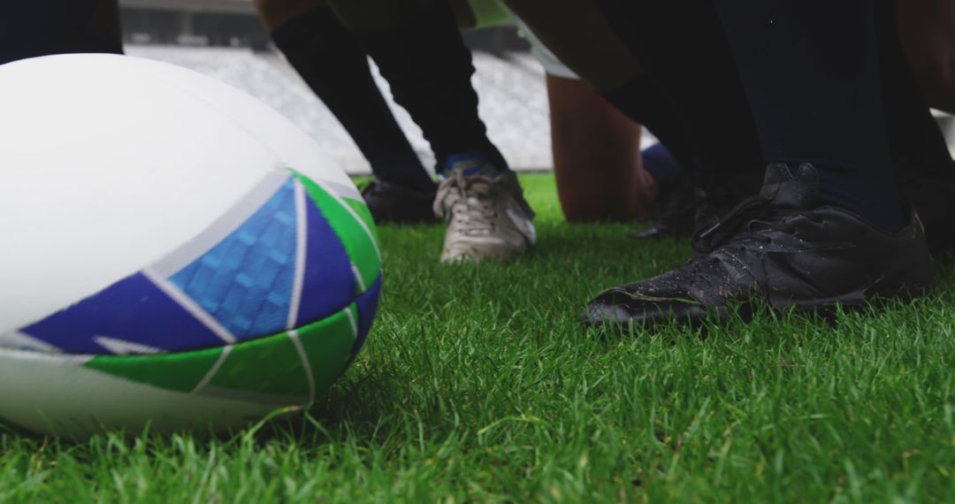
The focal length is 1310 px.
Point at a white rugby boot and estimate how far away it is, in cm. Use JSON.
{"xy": [484, 214], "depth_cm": 146.1}
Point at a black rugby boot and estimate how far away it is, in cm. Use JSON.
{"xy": [776, 262], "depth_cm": 104.5}
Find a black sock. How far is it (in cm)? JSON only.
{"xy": [350, 93], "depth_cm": 180.0}
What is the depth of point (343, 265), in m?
0.839
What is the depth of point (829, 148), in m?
1.048
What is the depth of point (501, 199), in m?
1.486
